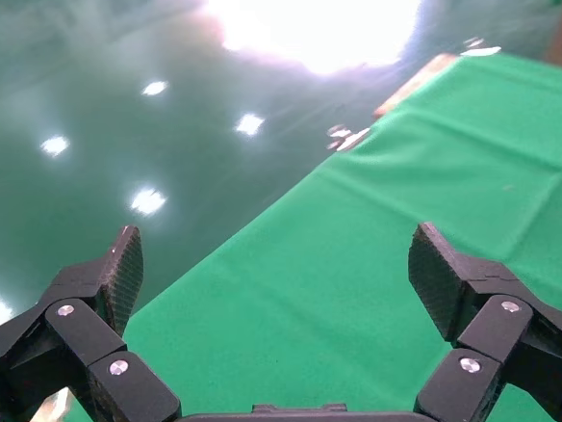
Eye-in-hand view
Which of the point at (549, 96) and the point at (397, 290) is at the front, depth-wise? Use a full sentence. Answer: For the point at (549, 96) versus the point at (397, 290), closer to the camera is the point at (397, 290).
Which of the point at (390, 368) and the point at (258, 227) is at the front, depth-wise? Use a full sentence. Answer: For the point at (390, 368) versus the point at (258, 227), closer to the camera is the point at (390, 368).
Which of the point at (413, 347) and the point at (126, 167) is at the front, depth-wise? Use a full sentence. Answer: For the point at (413, 347) versus the point at (126, 167), closer to the camera is the point at (413, 347).
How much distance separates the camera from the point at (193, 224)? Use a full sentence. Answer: The point at (193, 224) lies at roughly 640 mm from the camera.
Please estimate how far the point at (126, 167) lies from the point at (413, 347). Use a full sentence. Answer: A string stretched from the point at (126, 167) to the point at (413, 347) would measure 531 mm.
